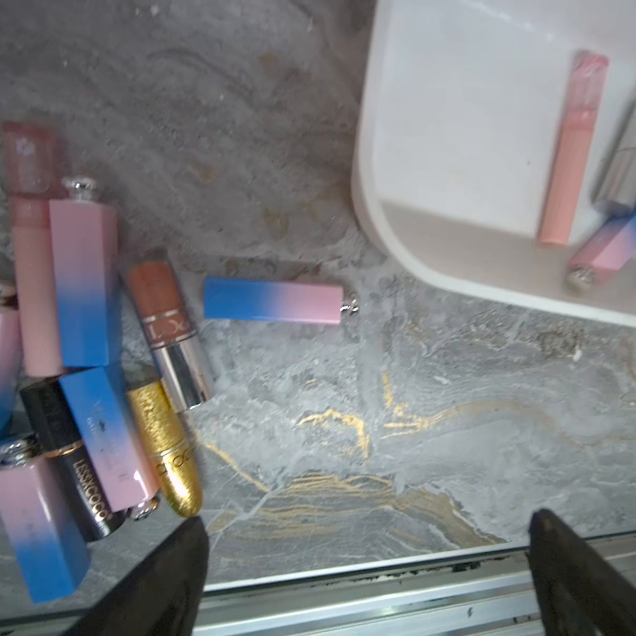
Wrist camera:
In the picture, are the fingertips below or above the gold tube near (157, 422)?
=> below
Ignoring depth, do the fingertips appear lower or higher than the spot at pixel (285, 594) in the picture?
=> higher
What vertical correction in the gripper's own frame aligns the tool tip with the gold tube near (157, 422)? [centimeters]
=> 3.3 cm down
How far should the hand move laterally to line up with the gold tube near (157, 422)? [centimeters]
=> 10.6 cm left
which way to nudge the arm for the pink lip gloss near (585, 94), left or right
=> right
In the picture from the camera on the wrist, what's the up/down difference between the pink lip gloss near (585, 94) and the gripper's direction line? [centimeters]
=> 10.9 cm up
